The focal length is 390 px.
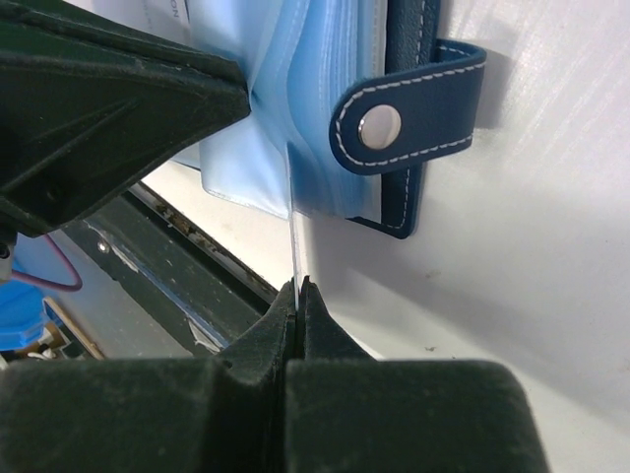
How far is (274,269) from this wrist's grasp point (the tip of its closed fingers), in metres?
0.046

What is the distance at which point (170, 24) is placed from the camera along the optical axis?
139mm

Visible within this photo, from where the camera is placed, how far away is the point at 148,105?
119 millimetres

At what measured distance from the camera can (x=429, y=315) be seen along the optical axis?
14.4cm

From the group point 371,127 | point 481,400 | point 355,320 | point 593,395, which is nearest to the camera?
point 481,400

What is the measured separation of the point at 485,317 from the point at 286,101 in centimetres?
9.6

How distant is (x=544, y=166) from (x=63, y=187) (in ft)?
0.484

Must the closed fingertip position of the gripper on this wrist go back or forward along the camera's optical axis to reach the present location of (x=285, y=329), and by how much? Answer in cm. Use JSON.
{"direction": "back", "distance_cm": 5.3}

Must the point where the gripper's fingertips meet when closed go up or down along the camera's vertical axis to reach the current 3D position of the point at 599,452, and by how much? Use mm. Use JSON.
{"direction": "down", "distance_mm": 51}

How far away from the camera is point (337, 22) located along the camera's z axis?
101 millimetres

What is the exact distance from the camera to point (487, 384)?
3.3cm

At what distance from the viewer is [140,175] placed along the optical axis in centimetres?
13.6

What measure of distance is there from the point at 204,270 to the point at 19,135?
143 millimetres

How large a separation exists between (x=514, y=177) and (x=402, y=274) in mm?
54

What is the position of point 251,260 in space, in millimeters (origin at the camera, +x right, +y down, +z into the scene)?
(-34, 11, 202)

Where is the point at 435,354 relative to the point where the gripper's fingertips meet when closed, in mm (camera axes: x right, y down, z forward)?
(52, 26, 2)

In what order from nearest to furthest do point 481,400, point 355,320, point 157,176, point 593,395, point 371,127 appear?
point 481,400
point 371,127
point 593,395
point 355,320
point 157,176

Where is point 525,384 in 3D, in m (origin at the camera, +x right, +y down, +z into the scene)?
(0.071, 0.050, 0.132)

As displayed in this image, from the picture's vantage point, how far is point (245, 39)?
124 mm

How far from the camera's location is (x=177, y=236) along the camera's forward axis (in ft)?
0.842

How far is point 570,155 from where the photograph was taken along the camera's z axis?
91 mm

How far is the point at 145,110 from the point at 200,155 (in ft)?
0.138

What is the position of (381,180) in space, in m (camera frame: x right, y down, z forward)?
(0.021, -0.019, 0.125)

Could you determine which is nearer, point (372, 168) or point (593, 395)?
point (372, 168)

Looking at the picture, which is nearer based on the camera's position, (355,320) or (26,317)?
(355,320)

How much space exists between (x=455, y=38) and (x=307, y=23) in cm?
4.0
